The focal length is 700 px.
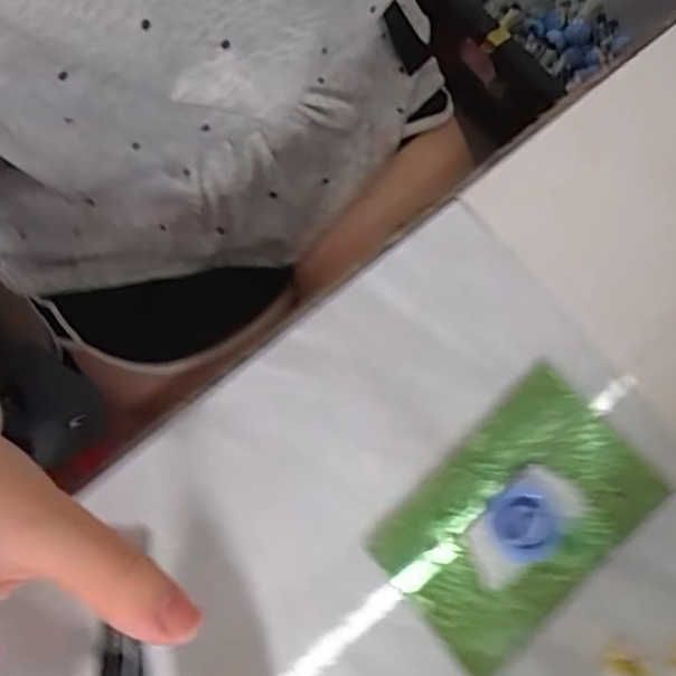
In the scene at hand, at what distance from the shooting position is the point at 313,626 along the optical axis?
0.256m

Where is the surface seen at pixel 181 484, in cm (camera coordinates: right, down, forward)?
(-5.9, 5.6, 26.7)

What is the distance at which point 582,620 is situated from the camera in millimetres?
259

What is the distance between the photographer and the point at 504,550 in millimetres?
257

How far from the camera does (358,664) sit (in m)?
0.255

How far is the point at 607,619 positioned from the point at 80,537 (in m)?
0.190

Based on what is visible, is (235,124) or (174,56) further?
(235,124)

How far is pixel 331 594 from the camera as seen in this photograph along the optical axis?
0.259m

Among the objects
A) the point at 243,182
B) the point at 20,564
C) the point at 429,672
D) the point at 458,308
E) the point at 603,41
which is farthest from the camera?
the point at 603,41

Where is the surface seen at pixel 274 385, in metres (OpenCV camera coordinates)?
(-0.025, 0.019, 0.275)

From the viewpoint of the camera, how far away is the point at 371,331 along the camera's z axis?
0.926 ft

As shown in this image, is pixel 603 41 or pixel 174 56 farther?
pixel 603 41

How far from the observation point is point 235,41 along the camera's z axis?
322 millimetres

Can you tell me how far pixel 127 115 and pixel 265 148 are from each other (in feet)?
0.321

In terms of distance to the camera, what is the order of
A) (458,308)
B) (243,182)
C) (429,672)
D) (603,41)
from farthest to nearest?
(603,41) → (243,182) → (458,308) → (429,672)

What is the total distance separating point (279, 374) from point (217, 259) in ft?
0.658

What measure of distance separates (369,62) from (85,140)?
7.71 inches

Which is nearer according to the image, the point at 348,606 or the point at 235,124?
the point at 348,606

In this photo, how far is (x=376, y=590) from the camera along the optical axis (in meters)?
0.258

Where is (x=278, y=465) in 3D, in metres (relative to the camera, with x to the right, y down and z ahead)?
(-0.023, 0.049, 0.270)

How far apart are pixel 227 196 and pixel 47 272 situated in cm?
13.2

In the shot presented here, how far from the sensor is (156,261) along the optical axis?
0.447 m

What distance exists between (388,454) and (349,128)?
0.238 m
